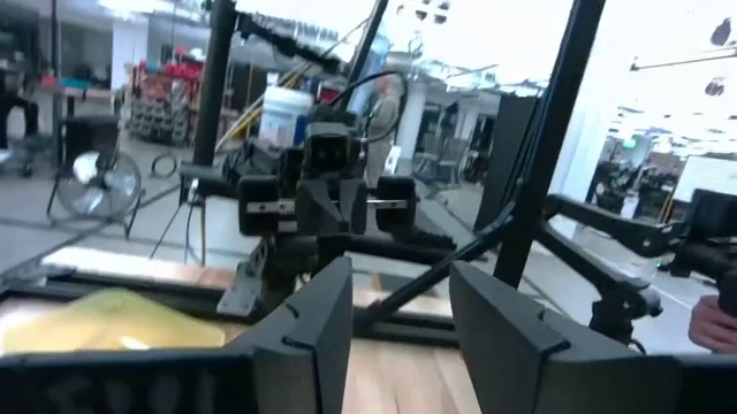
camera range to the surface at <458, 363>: 23 in
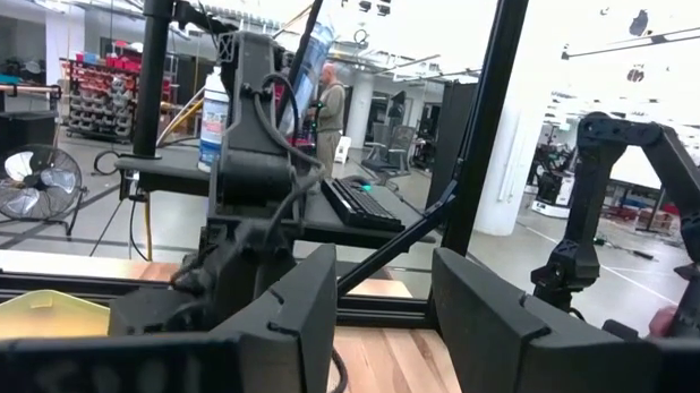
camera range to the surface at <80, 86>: 176 in
